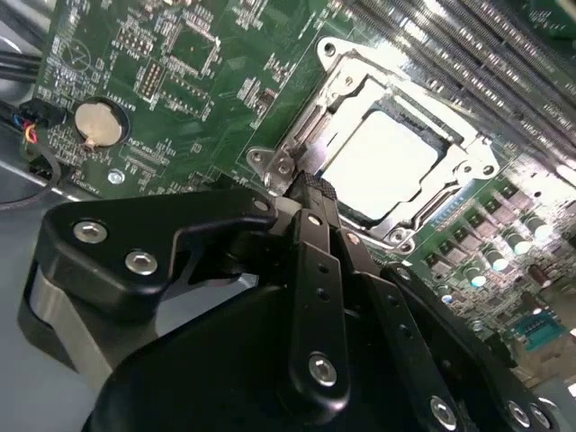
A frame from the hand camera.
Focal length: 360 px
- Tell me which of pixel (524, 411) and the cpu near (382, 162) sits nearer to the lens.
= pixel (524, 411)
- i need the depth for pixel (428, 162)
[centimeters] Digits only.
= 16.1
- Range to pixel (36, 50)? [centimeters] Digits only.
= 16.0
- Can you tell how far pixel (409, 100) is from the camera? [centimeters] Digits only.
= 15.0
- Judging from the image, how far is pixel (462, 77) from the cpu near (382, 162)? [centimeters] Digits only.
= 4.6
